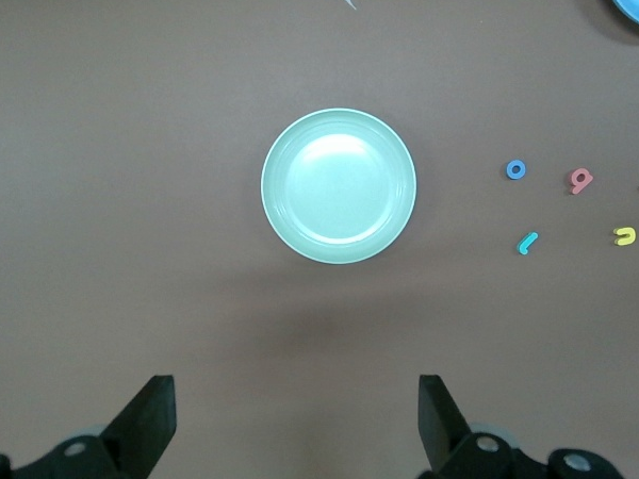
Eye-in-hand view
Question: In the hand cam, gripper up or down to aim squarely at the green plate near 338,176?
Answer: Should be up.

Question: What is the forward (approach-axis) distance from the jaw tips to the green plate near 338,176?
Answer: That'd be 39.0 cm.

Question: Is the green plate near 338,176 located at the right of the gripper, in this picture?
Answer: yes

